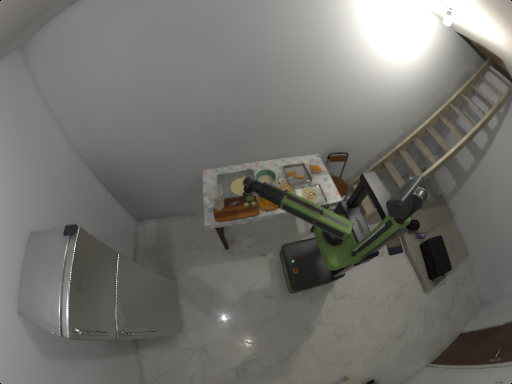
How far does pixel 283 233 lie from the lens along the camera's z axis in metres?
2.175

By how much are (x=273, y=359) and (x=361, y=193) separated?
67.26 inches

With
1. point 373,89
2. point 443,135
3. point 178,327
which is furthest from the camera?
point 443,135

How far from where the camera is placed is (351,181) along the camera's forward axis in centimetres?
229.6

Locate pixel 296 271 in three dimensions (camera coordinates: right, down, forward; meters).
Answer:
(0.374, 0.734, 1.647)

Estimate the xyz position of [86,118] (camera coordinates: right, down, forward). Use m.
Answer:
(-1.319, -0.572, 1.006)

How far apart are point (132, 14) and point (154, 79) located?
0.485 m

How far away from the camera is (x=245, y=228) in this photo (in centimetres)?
222.0

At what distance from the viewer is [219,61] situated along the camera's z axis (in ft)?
3.307

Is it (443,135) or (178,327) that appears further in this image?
(443,135)

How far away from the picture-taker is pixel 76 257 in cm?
57.6

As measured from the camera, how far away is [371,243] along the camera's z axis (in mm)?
841

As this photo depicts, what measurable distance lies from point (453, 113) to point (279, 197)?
3032 mm

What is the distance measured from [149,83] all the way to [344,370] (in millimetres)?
3015

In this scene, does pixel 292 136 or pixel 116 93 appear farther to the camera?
pixel 292 136

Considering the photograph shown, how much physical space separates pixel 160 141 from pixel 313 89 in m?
1.280

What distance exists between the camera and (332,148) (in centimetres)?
185.9

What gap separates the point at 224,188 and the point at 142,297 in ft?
3.619

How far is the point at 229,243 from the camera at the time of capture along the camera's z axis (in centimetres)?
211.2

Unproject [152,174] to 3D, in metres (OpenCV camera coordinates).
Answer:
(-0.999, -0.169, 1.670)

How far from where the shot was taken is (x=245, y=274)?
1903mm

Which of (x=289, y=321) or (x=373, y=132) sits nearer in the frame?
(x=289, y=321)

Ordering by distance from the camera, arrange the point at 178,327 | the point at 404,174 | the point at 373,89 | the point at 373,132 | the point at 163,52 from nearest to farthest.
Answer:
1. the point at 163,52
2. the point at 373,89
3. the point at 178,327
4. the point at 373,132
5. the point at 404,174
